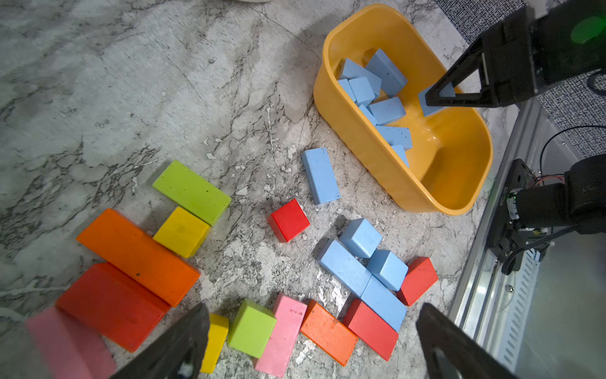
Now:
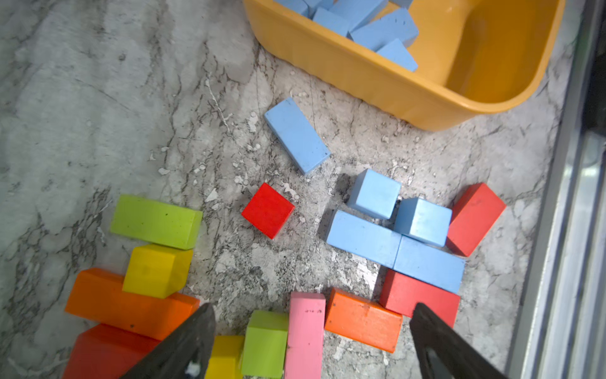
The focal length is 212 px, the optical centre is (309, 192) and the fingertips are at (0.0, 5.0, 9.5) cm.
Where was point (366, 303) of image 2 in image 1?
[335, 318]
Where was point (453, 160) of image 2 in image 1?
[412, 235]
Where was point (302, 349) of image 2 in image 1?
[278, 342]
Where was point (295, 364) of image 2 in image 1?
[269, 354]
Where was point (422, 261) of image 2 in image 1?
[380, 299]
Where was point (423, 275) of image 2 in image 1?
[379, 310]
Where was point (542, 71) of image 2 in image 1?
[473, 200]
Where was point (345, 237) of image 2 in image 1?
[334, 262]
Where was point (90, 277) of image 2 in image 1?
[114, 217]
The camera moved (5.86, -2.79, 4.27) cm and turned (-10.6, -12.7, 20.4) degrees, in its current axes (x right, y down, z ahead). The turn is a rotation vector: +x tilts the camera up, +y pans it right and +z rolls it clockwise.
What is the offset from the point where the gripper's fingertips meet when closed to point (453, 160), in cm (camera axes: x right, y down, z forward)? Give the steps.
In image 1: (412, 235)
Lens distortion: small
Without the rotation = (412, 235) rotated by (10.6, 12.7, -20.4) degrees = (480, 146)
Shift in x = 480 - 453 = 27 px
Pixels from centre = 480 - 309 = 171 px
Depth = (focal length × move right - pixels from centre × move ahead) / shift = (212 × 5.86 - 171 × 4.27) / 27 = (1242.32 - 730.17) / 27 = 512.15 / 27 = 19.0 cm
Right of the camera ≈ 12.9 cm
Down from the camera ≈ -2.7 cm
Offset = (right, down, depth) - fingertips = (12.9, -2.7, 19.0) - (0.0, 5.0, 9.5) = (12.9, -7.7, 9.5) cm
Would closing now pinch that exact spot? no
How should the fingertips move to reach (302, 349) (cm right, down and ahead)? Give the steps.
In image 1: (278, 342)
Lens distortion: small
Without the rotation = (278, 342) rotated by (10.6, 12.7, -20.4) degrees = (368, 285)
Shift in x = 368 - 302 = 66 px
Pixels from centre = 368 - 309 = 59 px
Depth = (focal length × move right - pixels from centre × move ahead) / shift = (212 × 5.86 - 59 × 4.27) / 66 = (1242.32 - 251.93) / 66 = 990.39 / 66 = 15.0 cm
Right of the camera ≈ -0.5 cm
Down from the camera ≈ 10.4 cm
Offset = (right, down, depth) - fingertips = (-0.5, 10.4, 15.0) - (0.0, 5.0, 9.5) = (-0.5, 5.4, 5.5) cm
Would closing now pinch that exact spot? no
